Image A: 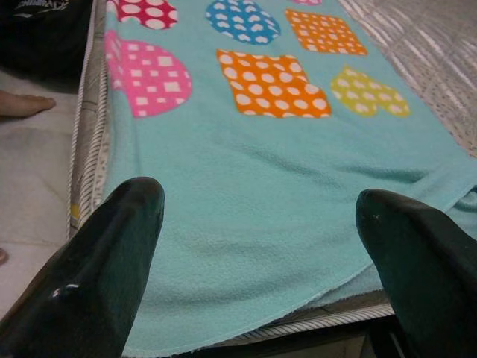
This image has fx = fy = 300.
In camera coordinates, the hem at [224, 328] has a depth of 238 mm.
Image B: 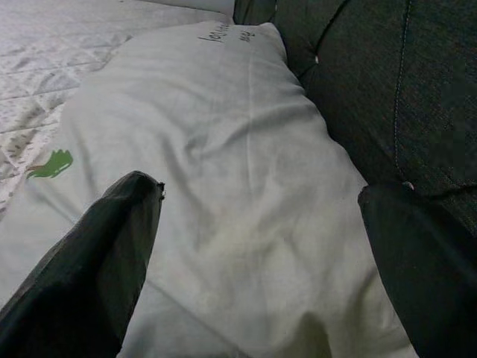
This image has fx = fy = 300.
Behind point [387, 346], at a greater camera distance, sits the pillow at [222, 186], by 46 mm.
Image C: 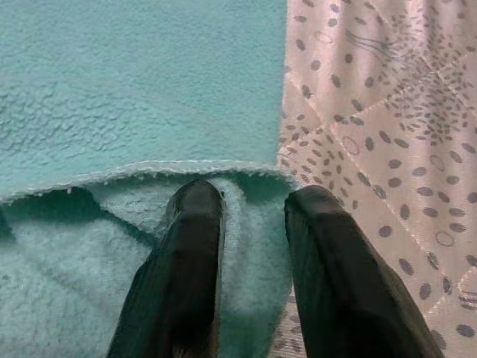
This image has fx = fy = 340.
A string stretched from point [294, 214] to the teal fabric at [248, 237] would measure 20 mm.
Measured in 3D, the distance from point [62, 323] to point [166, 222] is 39 mm.
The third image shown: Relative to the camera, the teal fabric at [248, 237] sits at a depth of 104 mm.
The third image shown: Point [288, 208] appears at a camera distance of 92 mm.
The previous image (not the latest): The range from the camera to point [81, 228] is 66 mm.
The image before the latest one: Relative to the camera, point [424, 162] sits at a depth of 213 mm.
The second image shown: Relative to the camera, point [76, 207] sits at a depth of 213 mm.
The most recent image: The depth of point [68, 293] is 93 mm.
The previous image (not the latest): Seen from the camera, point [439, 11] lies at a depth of 212 mm.
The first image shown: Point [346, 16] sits 652 mm from the camera.
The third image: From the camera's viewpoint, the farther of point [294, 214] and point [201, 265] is point [294, 214].
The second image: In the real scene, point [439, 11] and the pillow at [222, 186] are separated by 193 mm, point to point.
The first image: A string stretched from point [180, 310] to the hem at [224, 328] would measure 37 mm.
